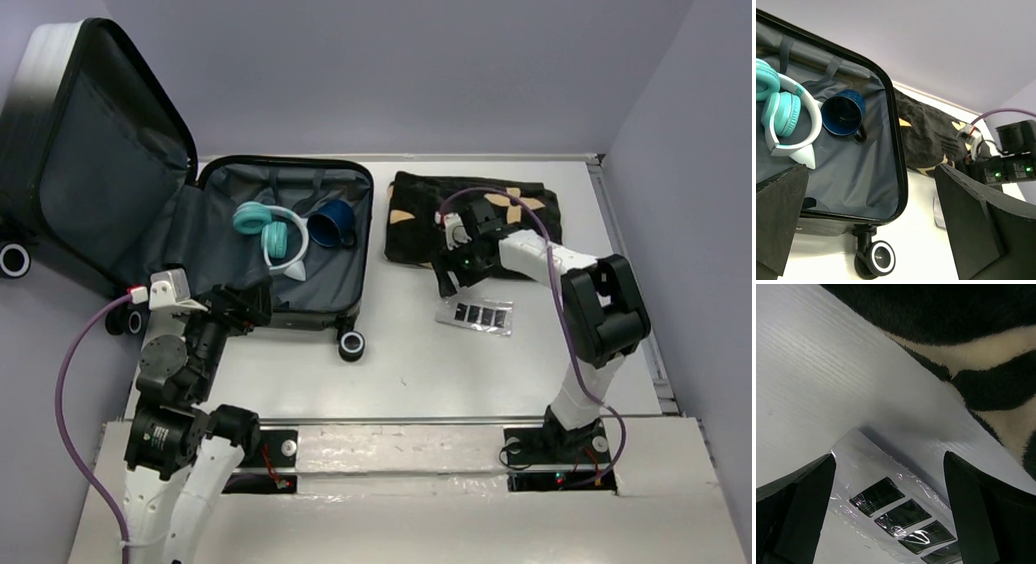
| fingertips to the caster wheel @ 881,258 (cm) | 30 |
